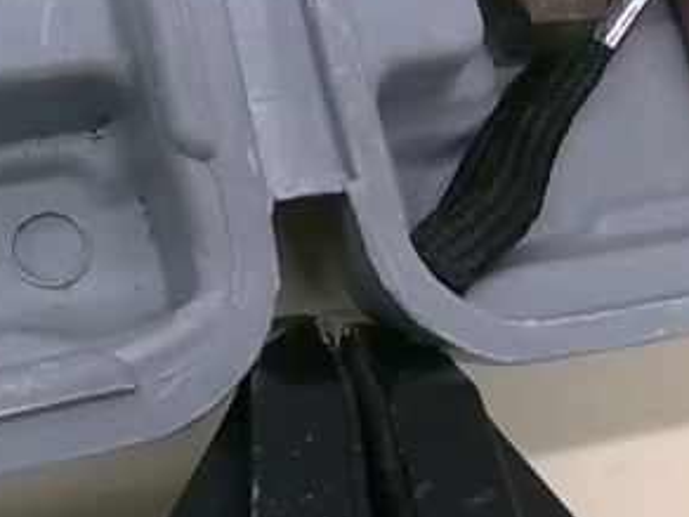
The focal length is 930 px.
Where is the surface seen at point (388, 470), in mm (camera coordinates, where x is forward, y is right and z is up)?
(74, 3, -17)

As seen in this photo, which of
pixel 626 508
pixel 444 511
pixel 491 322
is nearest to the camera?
pixel 444 511

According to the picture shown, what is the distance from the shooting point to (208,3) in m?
0.088

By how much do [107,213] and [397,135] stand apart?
0.035 m

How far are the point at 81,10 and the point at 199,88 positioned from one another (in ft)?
0.053

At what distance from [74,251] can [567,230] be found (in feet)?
0.187

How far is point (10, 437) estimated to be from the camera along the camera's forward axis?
0.070m

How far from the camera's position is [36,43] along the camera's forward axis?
8.9cm

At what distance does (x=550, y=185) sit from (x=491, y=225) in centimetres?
1.9

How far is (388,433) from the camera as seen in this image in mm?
77

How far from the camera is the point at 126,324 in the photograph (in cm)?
9.5

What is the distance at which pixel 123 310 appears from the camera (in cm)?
9.6

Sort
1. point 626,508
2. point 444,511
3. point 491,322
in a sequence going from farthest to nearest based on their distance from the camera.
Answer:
point 626,508, point 491,322, point 444,511

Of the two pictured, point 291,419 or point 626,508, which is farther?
point 626,508

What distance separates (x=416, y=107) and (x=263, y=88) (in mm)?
24

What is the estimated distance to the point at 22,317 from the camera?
0.093 m

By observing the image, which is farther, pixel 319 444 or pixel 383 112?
pixel 383 112

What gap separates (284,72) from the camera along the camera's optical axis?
0.089m

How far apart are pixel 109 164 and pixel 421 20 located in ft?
0.119

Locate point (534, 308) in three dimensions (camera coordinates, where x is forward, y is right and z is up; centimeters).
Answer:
(9.2, 1.8, -0.5)

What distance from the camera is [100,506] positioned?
10.0 centimetres

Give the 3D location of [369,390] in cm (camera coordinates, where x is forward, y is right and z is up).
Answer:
(8.5, 0.2, -1.2)

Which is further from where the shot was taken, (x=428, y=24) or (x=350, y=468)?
(x=428, y=24)
